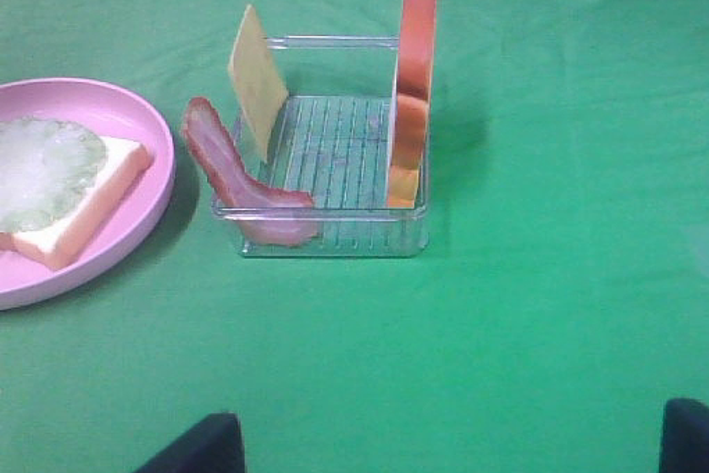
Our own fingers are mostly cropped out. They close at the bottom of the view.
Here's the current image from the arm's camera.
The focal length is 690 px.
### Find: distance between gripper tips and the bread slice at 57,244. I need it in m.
0.401

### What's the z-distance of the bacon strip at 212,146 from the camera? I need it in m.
0.425

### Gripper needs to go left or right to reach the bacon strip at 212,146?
left

